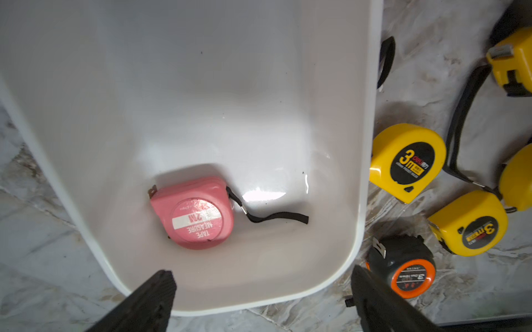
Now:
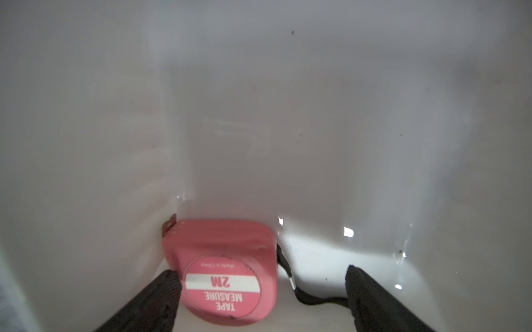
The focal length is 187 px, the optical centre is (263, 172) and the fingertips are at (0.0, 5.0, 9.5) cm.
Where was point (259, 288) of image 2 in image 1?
[220, 214]
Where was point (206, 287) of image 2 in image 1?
[187, 224]
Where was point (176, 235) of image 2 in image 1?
[158, 196]
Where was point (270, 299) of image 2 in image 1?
[229, 220]
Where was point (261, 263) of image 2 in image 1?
[217, 197]
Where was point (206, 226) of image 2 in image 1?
[178, 186]
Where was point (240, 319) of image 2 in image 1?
[214, 240]
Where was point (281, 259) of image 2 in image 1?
[232, 195]
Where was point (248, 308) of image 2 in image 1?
[217, 230]
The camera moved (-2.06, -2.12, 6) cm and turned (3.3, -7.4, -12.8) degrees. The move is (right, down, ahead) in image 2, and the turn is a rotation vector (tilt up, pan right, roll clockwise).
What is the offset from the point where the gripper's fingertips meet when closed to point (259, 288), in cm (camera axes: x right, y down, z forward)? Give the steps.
Same point in image 1: (220, 214)
Lens distortion: small
Without the rotation = (220, 214) rotated by (-3.3, 7.4, 12.8) degrees = (235, 216)
Shift in y = 216 − 288 = -72 px
Pixels from centre = 216 − 172 = 44 px
Depth = (focal length × move down − pixels from centre × move ahead) / shift = (187 × (-2.12) − 44 × 6) / (-72) = (-396.44 − 264) / (-72) = -660.44 / (-72) = 9.2 cm
Right of the camera ≈ -0.2 cm
Down from the camera ≈ 5.3 cm
From the fingertips = (right, down, depth) − fingertips = (-0.2, 5.3, 9.2) − (0.0, 5.0, 9.5) = (-0.2, 0.3, -0.3) cm
If I closed now, would that point be between the fingertips? yes
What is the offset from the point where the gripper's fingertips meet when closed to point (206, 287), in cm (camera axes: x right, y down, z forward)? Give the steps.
Same point in image 1: (187, 224)
Lens distortion: small
Without the rotation = (187, 224) rotated by (-3.3, 7.4, 12.8) degrees = (202, 218)
Shift in y = 218 − 287 = -69 px
Pixels from centre = 218 − 172 = 46 px
Depth = (focal length × move down − pixels from centre × move ahead) / shift = (187 × (-2.12) − 46 × 6) / (-69) = (-396.44 − 276) / (-69) = -672.44 / (-69) = 9.7 cm
Right of the camera ≈ -3.0 cm
Down from the camera ≈ 5.6 cm
From the fingertips = (right, down, depth) − fingertips = (-3.0, 5.6, 9.7) − (0.0, 5.0, 9.5) = (-3.0, 0.6, 0.2) cm
If I closed now, would that point be between the fingertips? maybe
